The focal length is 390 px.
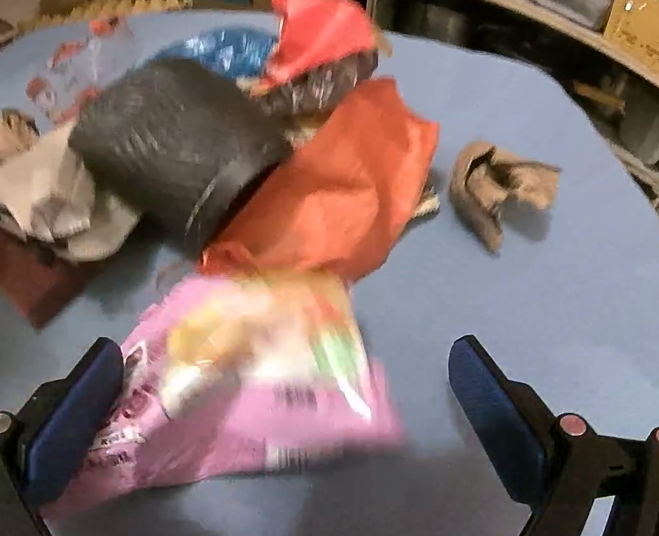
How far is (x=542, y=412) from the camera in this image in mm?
75

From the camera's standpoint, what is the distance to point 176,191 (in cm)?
12.8

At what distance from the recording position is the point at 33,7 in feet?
1.709

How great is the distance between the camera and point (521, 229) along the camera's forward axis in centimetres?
20.7

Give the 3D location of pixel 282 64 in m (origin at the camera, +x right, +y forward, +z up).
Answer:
(-0.022, 0.184, 0.104)

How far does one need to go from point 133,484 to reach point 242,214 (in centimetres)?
10.1

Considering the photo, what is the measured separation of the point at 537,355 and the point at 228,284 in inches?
5.29

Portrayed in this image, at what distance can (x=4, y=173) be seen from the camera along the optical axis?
0.130 meters

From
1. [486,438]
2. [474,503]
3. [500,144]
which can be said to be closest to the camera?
[486,438]

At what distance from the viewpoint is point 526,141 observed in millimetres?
279

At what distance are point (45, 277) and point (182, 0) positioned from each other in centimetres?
77.6

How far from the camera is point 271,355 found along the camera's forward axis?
99 millimetres

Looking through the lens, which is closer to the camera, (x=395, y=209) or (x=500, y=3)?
(x=395, y=209)

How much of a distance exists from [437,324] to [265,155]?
0.316 feet

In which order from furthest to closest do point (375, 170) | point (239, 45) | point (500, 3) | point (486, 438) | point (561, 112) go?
point (500, 3) > point (561, 112) > point (239, 45) > point (375, 170) > point (486, 438)

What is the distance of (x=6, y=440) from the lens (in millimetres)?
52

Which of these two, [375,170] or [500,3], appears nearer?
[375,170]

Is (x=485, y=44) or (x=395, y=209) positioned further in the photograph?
(x=485, y=44)

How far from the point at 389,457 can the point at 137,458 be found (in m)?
0.080

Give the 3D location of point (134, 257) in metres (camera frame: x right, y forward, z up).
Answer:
(-0.086, 0.160, 0.003)

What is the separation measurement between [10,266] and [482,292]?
0.214 metres

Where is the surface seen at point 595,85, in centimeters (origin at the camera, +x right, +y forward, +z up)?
(63.7, 69.1, 39.4)

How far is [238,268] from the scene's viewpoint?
0.147m
